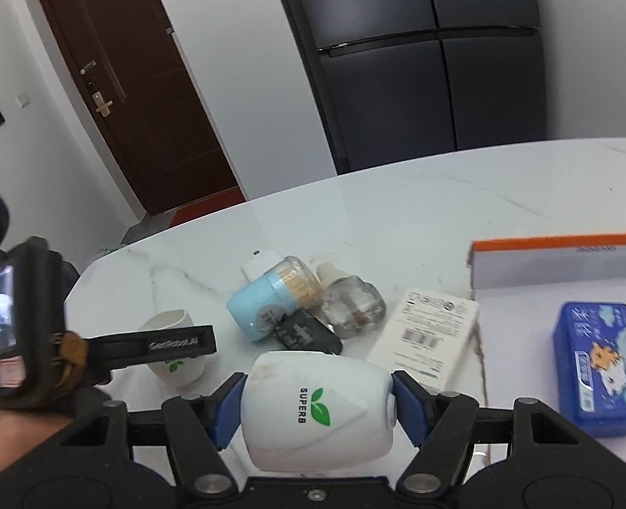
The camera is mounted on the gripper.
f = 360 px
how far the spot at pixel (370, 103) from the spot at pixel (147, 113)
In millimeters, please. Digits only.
1498
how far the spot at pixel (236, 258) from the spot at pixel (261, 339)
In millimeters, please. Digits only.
134
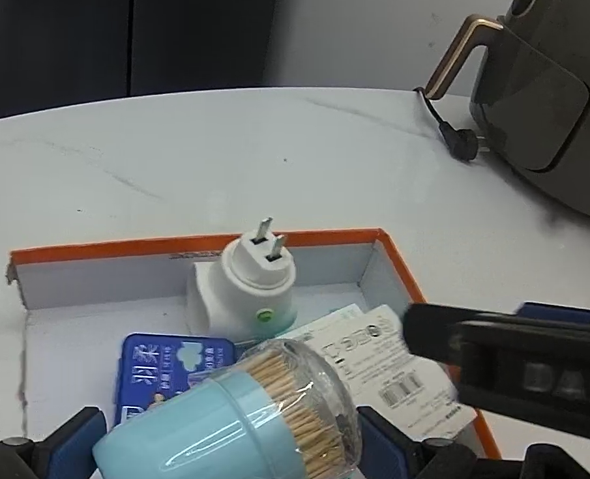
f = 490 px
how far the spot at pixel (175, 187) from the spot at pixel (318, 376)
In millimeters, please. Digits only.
277
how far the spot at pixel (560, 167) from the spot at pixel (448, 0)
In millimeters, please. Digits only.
552
